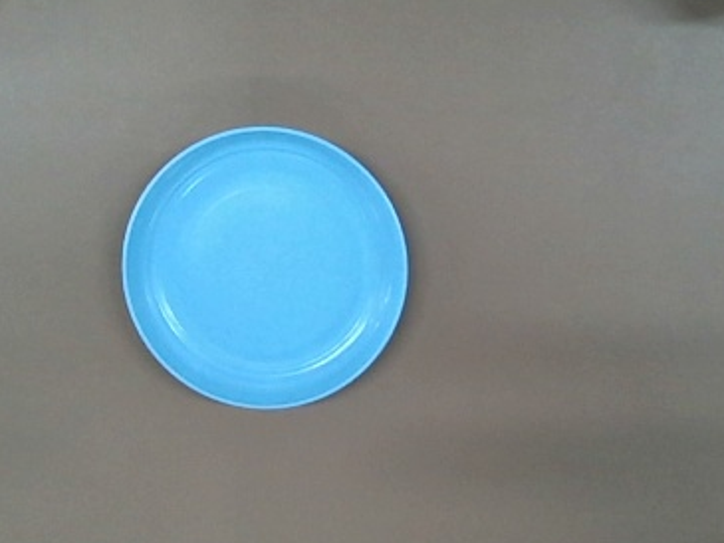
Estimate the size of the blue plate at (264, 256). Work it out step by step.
True span ≈ 20.0 cm
Opposite edges: (123, 267), (407, 267)
Span in pixels = 407 - 123 = 284 px
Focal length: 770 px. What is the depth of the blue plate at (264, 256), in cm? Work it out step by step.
Distance from the camera = focal length × true span / span in pixels = 770 × 20.0 / 284 = 54.2 cm
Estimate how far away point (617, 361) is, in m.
0.572
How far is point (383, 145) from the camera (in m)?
0.542
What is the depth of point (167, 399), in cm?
57.4
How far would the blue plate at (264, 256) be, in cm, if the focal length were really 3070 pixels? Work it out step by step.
Distance from the camera = focal length × true span / span in pixels = 3070 × 20.0 / 284 = 216.2 cm
